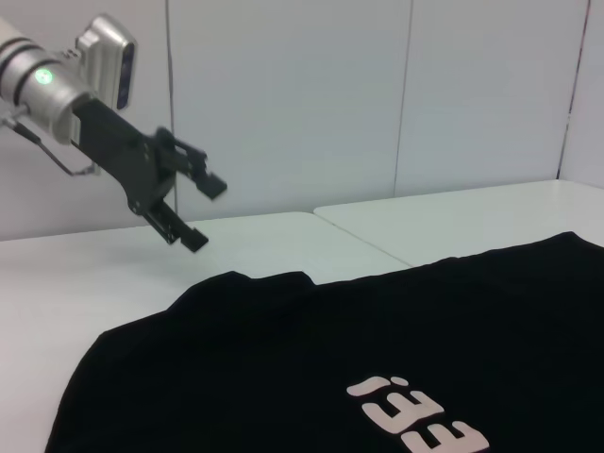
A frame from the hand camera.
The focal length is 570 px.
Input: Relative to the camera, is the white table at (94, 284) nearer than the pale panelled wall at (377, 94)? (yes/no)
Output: yes
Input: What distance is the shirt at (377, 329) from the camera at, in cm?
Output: 52.3 centimetres
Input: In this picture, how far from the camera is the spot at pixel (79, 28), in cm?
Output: 70.7 centimetres
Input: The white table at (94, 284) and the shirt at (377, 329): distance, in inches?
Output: 12.1 inches
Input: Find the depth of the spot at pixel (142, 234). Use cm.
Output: 77.5 centimetres
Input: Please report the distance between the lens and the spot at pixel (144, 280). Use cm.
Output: 63.1 centimetres
